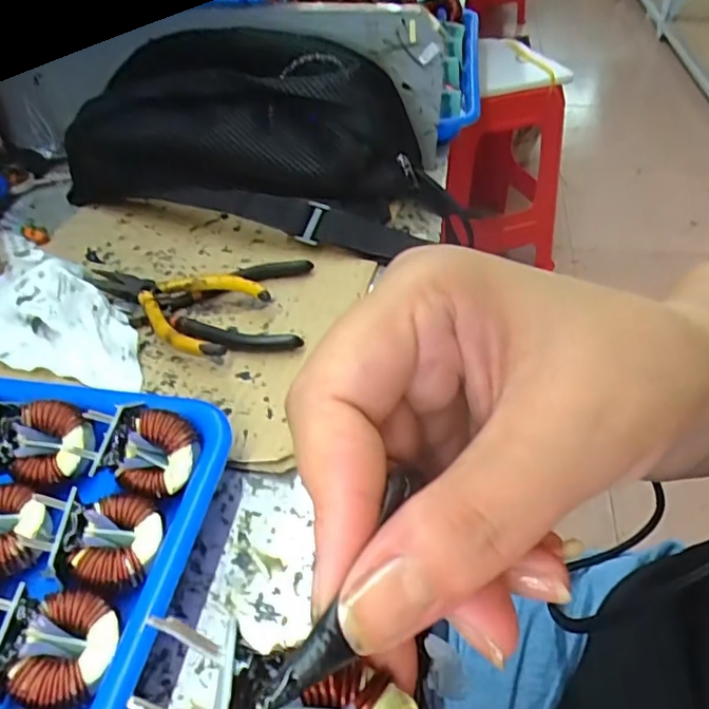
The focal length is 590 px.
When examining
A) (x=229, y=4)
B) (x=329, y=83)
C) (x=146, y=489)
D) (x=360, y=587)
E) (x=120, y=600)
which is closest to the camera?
(x=360, y=587)

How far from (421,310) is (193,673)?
0.618 ft

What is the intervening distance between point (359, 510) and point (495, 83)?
1218 millimetres

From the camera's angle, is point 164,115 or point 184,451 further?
point 164,115

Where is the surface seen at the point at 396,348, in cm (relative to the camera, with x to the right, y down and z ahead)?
(0.9, -0.1, 12.5)

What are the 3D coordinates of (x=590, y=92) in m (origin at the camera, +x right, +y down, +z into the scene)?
(0.811, -0.901, 2.036)

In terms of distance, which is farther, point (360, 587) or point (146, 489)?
point (146, 489)

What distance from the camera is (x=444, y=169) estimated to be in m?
0.514

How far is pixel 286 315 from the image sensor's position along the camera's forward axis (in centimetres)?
38.2

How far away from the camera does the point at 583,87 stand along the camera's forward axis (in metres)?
1.950

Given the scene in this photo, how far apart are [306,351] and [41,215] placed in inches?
11.60

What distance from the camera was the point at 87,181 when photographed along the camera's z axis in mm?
499

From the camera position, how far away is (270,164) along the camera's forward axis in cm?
44.3

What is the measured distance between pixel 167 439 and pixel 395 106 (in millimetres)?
322

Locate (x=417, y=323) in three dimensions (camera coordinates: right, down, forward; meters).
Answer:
(0.014, -0.007, 0.127)

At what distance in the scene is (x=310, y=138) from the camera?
0.435m

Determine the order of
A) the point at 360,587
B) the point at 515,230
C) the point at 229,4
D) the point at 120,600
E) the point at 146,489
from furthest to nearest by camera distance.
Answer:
1. the point at 515,230
2. the point at 229,4
3. the point at 146,489
4. the point at 120,600
5. the point at 360,587

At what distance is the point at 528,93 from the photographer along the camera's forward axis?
1163mm

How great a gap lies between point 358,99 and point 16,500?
33.5 cm

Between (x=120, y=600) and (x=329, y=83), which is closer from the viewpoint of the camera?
(x=120, y=600)

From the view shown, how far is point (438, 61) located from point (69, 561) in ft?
1.368

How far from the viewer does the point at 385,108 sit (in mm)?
430

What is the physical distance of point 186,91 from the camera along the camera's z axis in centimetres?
46.4
